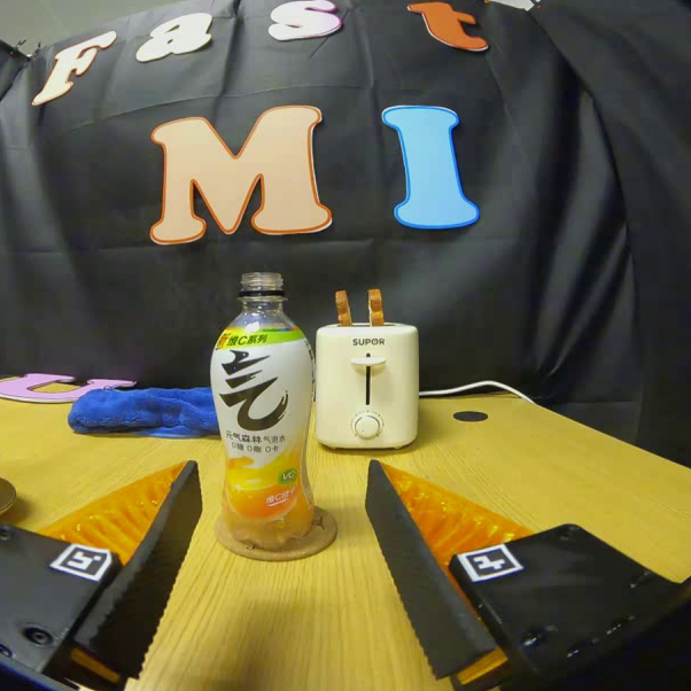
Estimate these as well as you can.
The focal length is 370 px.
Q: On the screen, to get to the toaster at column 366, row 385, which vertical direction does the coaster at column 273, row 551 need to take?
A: up
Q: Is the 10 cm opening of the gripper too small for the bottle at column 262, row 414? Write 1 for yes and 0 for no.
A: 0
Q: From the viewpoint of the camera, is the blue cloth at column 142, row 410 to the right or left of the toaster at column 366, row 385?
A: left
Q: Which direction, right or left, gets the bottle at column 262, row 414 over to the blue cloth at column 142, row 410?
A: left
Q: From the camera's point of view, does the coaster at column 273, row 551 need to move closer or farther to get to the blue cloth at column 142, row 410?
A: farther
